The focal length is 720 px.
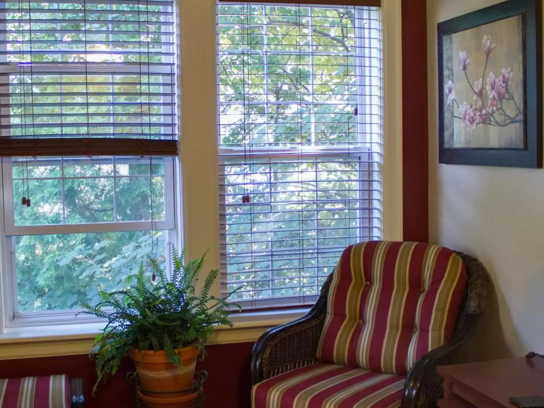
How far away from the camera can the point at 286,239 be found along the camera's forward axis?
347 centimetres

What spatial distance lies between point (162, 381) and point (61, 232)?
85 cm

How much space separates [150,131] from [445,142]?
137 cm

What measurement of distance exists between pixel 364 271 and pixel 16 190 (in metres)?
1.61

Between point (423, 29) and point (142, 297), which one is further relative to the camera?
point (423, 29)

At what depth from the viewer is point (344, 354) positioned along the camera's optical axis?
3130mm

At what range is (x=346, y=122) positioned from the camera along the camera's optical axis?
3516 mm

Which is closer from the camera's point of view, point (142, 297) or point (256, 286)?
point (142, 297)

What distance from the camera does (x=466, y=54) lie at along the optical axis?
3149mm

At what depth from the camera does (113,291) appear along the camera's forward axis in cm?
331

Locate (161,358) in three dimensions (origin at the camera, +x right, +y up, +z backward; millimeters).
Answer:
(-439, -615, -2849)

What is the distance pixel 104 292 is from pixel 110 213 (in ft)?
1.54

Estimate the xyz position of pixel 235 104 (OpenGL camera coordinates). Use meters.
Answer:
(-0.17, 0.47, -3.38)

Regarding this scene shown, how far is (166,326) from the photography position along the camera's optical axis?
9.46ft

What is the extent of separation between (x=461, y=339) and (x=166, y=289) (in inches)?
47.3

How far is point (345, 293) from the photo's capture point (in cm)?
326

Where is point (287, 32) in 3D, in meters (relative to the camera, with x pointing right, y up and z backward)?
(0.08, 0.81, -3.41)

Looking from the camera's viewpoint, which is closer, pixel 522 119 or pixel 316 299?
pixel 522 119

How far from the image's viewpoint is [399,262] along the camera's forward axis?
318cm

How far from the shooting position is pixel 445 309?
2.98m

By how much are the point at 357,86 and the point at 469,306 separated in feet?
3.96
